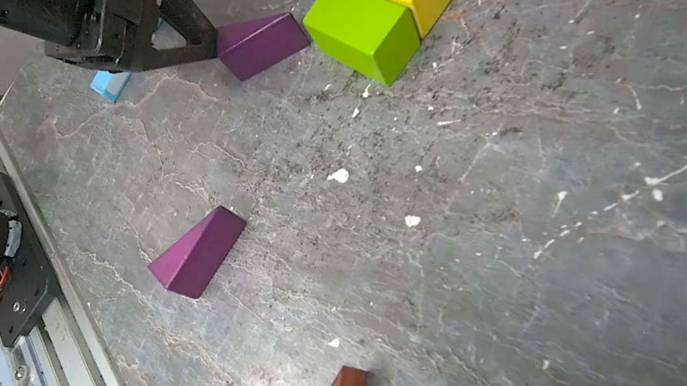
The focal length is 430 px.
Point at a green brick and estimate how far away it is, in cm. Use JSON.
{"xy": [359, 26], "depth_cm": 24.1}
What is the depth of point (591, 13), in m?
0.208
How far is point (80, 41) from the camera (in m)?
0.247
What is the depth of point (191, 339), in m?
0.279
